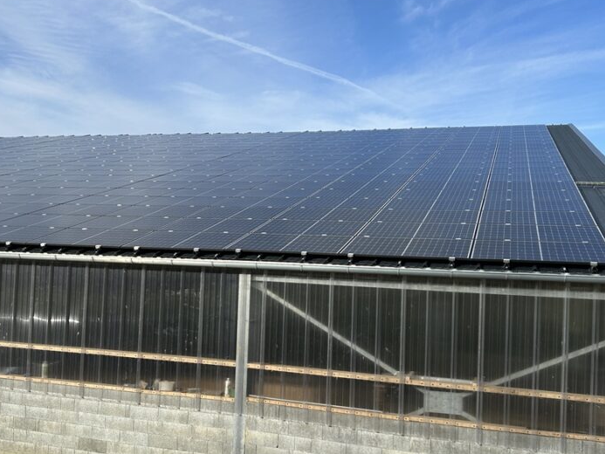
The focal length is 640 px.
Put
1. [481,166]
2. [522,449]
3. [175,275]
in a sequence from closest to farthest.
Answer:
[522,449]
[175,275]
[481,166]

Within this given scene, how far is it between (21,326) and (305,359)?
6.23 metres

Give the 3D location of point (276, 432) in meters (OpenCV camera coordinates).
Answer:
(-0.48, 3.75, 11.64)

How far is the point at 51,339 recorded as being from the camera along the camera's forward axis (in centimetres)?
1304

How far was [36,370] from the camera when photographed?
13101 mm

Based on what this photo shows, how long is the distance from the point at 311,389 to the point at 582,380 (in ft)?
14.5

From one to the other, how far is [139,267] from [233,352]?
258cm

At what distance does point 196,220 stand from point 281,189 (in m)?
3.65

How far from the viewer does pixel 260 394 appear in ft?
38.7

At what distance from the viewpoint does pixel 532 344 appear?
10.5m

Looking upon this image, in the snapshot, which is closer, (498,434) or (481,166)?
(498,434)

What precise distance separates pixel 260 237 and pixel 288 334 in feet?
7.10

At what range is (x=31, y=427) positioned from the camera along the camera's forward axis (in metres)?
13.0

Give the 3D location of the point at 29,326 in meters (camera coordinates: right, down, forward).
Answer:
(-5.76, 2.11, 13.18)

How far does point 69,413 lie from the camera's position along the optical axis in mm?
12802

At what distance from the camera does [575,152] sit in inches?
908

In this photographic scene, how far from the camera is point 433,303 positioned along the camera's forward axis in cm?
1103

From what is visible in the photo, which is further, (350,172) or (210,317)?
(350,172)

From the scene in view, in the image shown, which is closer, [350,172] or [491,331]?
[491,331]

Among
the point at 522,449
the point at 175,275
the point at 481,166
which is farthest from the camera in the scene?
the point at 481,166

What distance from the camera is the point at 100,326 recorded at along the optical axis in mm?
12753

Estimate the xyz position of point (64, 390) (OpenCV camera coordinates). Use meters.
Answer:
(-4.90, 3.37, 12.90)

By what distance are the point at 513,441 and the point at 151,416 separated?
657 centimetres
